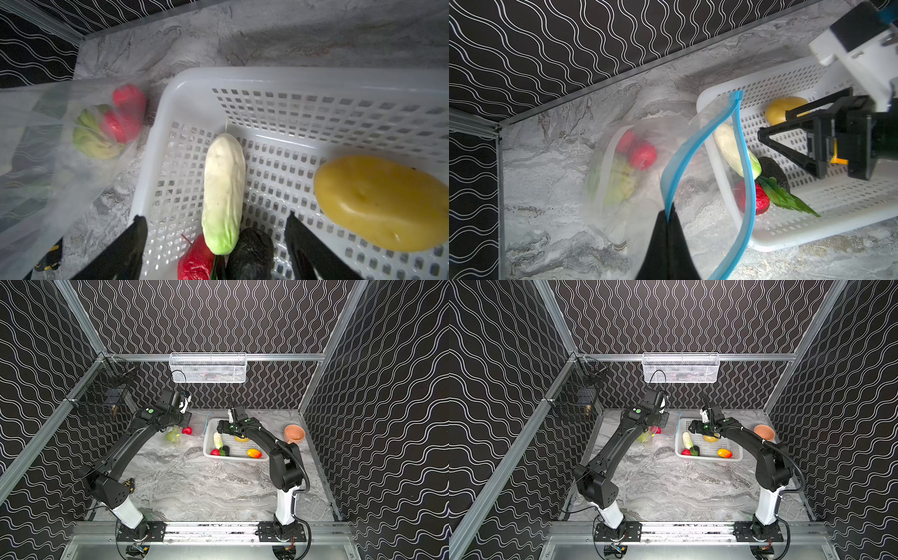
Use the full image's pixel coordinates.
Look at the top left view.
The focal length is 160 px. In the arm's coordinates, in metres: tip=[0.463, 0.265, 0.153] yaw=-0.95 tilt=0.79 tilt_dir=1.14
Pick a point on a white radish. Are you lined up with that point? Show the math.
White radish: at (223, 189)
Going straight down, the gripper lands at: (257, 194)
Error right in the picture ≈ -0.029 m
Error up in the picture ≈ 0.010 m
Picture right, in the arm's axes = (cos(yaw), sin(yaw)) = (cos(-0.95), sin(-0.95)) = (0.582, -0.813)
Picture up, in the arm's axes = (-sin(yaw), cos(yaw)) = (0.813, 0.582)
Move = error right × picture right + error up × picture up = -0.029 × (0.582, -0.813) + 0.010 × (0.813, 0.582) = (-0.009, 0.029) m
Goal = tip + move = (0.463, 0.265) + (-0.009, 0.029) = (0.454, 0.294) m
Length of the move = √((-0.009)² + 0.029²) = 0.030 m
Lined up (within 0.02 m)? 0.030 ≥ 0.02, so no
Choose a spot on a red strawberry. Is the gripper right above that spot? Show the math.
Red strawberry: at (196, 262)
Going straight down, the gripper lands at: (257, 194)
Error right in the picture ≈ -0.062 m
Error up in the picture ≈ -0.065 m
Picture right, in the arm's axes = (cos(yaw), sin(yaw)) = (cos(-0.95), sin(-0.95)) = (0.582, -0.813)
Picture up, in the arm's axes = (-sin(yaw), cos(yaw)) = (0.813, 0.582)
Move = error right × picture right + error up × picture up = -0.062 × (0.582, -0.813) + (-0.065) × (0.813, 0.582) = (-0.089, 0.013) m
Goal = tip + move = (0.463, 0.265) + (-0.089, 0.013) = (0.374, 0.278) m
Length of the move = √((-0.089)² + 0.013²) = 0.090 m
Lined up (within 0.02 m)? 0.090 ≥ 0.02, so no
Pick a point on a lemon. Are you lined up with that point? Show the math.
Lemon: at (379, 203)
Going straight down, the gripper lands at: (257, 194)
Error right in the picture ≈ 0.100 m
Error up in the picture ≈ 0.006 m (as if seen from straight overhead; perspective puts the point's pixel below the landing spot)
Picture right, in the arm's axes = (cos(yaw), sin(yaw)) = (cos(-0.95), sin(-0.95)) = (0.582, -0.813)
Picture up, in the arm's axes = (-sin(yaw), cos(yaw)) = (0.813, 0.582)
Move = error right × picture right + error up × picture up = 0.100 × (0.582, -0.813) + 0.006 × (0.813, 0.582) = (0.063, -0.078) m
Goal = tip + move = (0.463, 0.265) + (0.063, -0.078) = (0.526, 0.187) m
Length of the move = √(0.063² + (-0.078)²) = 0.100 m
Lined up (within 0.02 m)? 0.100 ≥ 0.02, so no
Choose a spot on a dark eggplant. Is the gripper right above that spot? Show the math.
Dark eggplant: at (250, 254)
Going straight down, the gripper lands at: (257, 194)
Error right in the picture ≈ -0.004 m
Error up in the picture ≈ -0.051 m
Picture right, in the arm's axes = (cos(yaw), sin(yaw)) = (cos(-0.95), sin(-0.95)) = (0.582, -0.813)
Picture up, in the arm's axes = (-sin(yaw), cos(yaw)) = (0.813, 0.582)
Move = error right × picture right + error up × picture up = -0.004 × (0.582, -0.813) + (-0.051) × (0.813, 0.582) = (-0.044, -0.026) m
Goal = tip + move = (0.463, 0.265) + (-0.044, -0.026) = (0.419, 0.239) m
Length of the move = √((-0.044)² + (-0.026)²) = 0.051 m
Lined up (within 0.02 m)? 0.051 ≥ 0.02, so no
